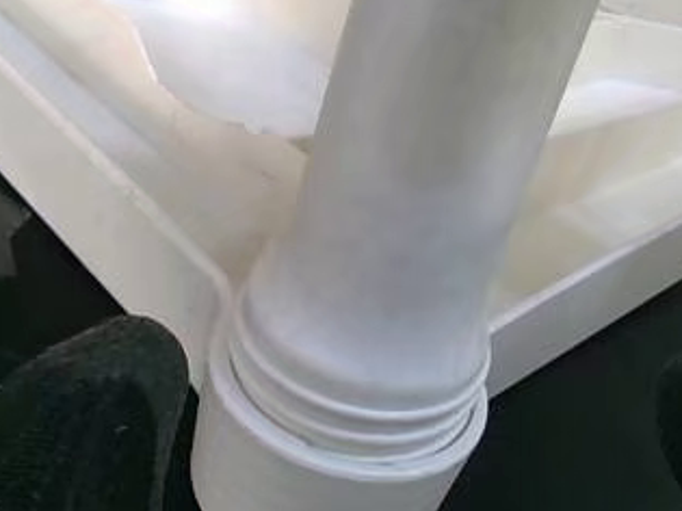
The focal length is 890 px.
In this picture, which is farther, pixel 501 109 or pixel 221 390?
pixel 221 390

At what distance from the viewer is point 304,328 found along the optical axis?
0.438ft

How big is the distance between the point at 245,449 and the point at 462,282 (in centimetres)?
4.6

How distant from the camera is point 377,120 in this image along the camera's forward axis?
114mm

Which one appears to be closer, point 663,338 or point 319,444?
point 319,444

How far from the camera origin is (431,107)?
0.109 m

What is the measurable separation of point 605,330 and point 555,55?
5.97 inches

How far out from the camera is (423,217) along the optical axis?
11.9 centimetres

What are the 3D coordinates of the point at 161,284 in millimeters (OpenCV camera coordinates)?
(-37, 6, 180)

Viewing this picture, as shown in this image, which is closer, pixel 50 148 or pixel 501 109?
pixel 501 109

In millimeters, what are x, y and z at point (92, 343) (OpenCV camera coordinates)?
(-25, 9, 87)

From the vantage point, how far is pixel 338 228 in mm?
125

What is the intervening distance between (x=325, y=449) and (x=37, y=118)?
0.121 meters

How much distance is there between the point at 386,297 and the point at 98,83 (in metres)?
0.154

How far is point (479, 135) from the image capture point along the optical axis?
0.367 feet

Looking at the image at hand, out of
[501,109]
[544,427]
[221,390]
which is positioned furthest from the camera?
[544,427]

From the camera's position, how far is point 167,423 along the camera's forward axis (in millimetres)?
93

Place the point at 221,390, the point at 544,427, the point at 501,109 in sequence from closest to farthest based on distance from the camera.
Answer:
the point at 501,109
the point at 221,390
the point at 544,427

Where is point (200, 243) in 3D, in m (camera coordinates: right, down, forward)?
(-0.028, -0.002, 0.172)

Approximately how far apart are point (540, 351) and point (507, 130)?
11.2 centimetres

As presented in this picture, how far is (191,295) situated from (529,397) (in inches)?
3.55

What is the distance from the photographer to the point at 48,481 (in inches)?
2.62

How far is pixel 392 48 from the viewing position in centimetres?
10.8
